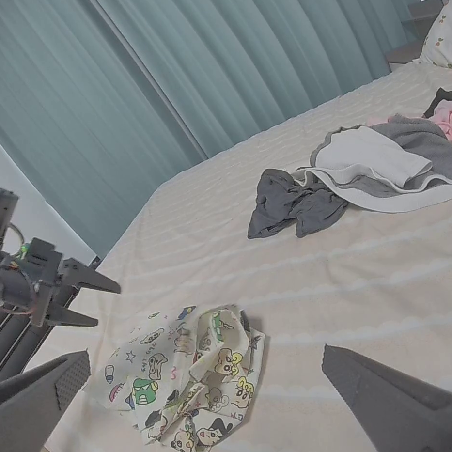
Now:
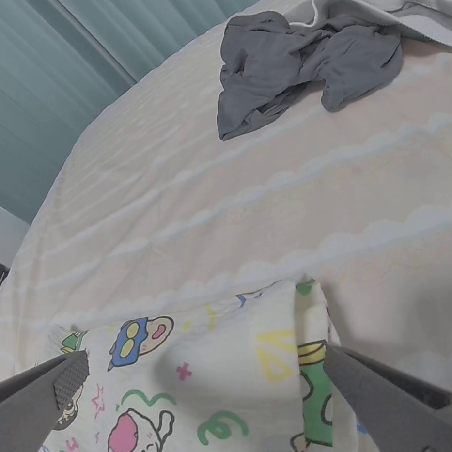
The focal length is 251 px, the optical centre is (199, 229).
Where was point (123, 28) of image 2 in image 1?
[202, 112]
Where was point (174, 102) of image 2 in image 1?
[230, 197]
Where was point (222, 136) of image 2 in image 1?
[249, 237]
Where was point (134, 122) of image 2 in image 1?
[202, 202]
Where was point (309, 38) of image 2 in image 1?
[298, 194]
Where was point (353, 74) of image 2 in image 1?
[309, 222]
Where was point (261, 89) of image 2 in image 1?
[270, 218]
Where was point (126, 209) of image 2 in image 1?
[191, 263]
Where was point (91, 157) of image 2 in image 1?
[167, 216]
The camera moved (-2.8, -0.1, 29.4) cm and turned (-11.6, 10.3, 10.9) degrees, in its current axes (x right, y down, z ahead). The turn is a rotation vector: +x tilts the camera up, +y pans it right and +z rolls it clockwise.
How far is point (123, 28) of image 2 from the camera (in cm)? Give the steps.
Same point in image 1: (202, 112)
Lens distortion: too large to triangulate
Depth by eye ≈ 101.7 cm
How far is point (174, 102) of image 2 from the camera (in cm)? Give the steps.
Same point in image 1: (230, 197)
Lens distortion: too large to triangulate
Depth by eye ≈ 51.2 cm
